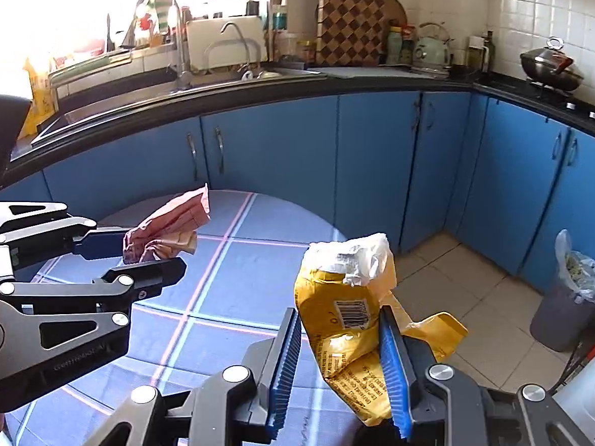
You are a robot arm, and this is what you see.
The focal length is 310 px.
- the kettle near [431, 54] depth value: 125.6 centimetres
